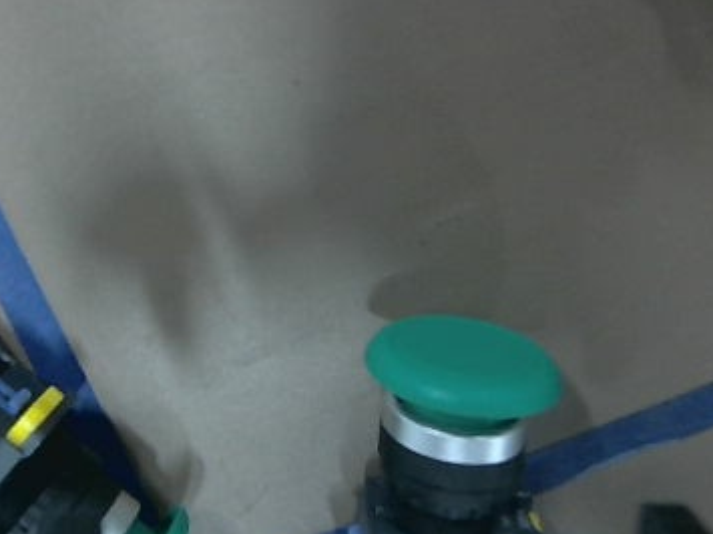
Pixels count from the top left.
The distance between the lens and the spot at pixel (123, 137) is 19 centimeters.
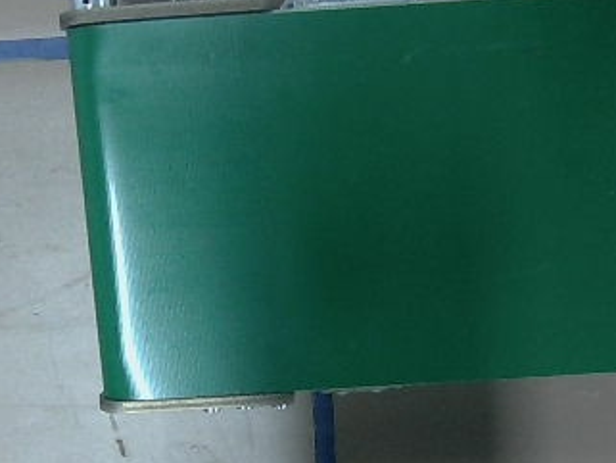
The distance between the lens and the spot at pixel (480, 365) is 36 centimeters.
